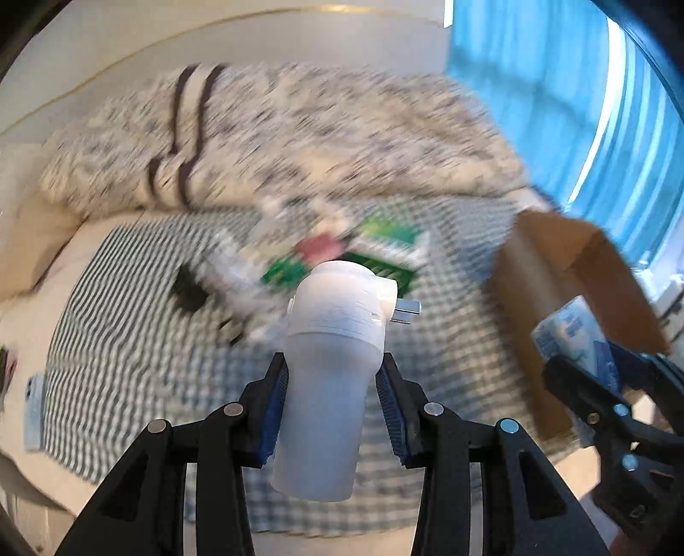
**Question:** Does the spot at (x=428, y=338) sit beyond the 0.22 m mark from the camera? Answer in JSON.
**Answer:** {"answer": true}

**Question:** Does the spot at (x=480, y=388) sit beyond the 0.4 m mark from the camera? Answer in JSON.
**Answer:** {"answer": false}

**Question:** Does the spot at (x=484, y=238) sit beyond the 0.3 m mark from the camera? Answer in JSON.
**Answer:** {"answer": true}

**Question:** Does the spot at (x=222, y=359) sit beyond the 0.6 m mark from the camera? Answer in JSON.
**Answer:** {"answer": false}

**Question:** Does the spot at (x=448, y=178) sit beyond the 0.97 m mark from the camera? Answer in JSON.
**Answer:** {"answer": false}

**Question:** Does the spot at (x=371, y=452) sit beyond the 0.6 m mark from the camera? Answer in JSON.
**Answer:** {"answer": false}

